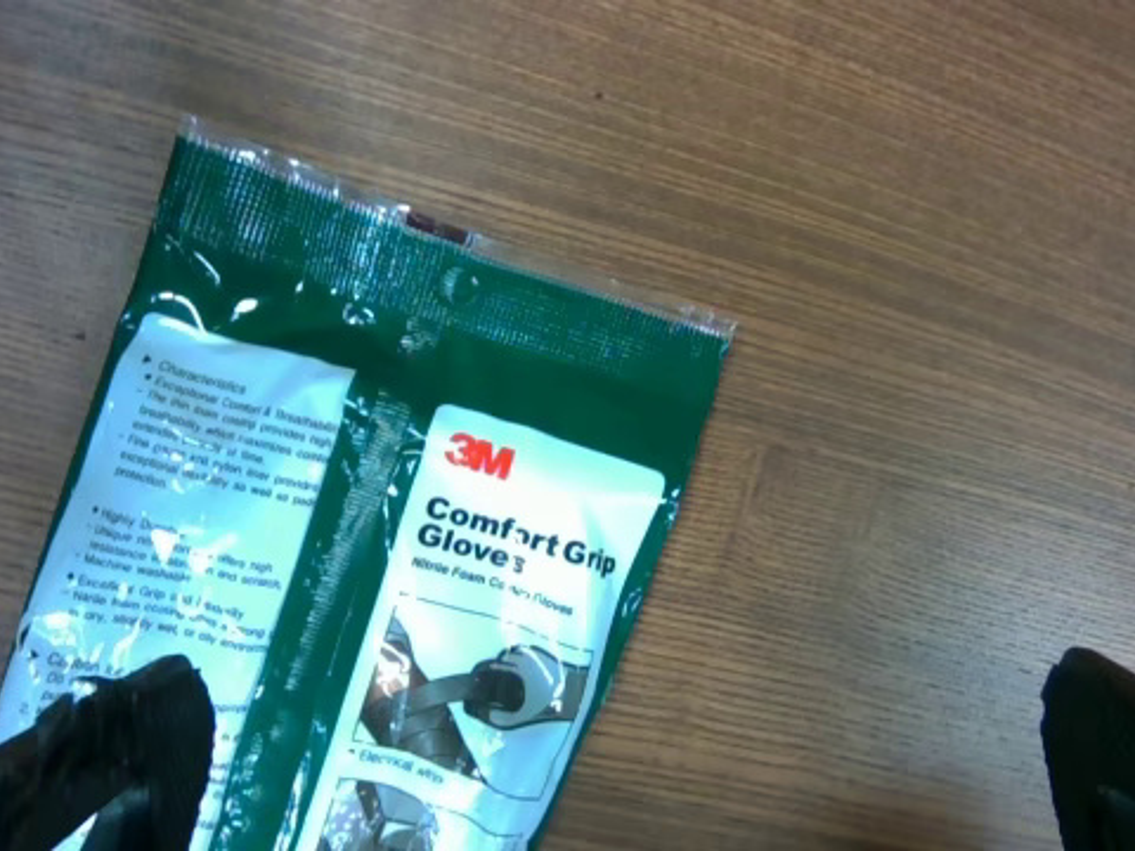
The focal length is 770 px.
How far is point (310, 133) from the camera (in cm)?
19.5
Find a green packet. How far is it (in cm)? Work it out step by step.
Position in the image: (367, 511)
Edge pixels: (82, 442), (623, 643)
Size in pixels = sqrt((623 - 82)^2 + (643 - 442)^2) = 577 px
Physical size ≈ 14.1 cm
Distance = focal length * physical size / size in pixels = 770 * 14.1 / 577 = 18.8 cm
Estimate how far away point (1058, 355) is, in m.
0.240
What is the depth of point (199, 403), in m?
0.184
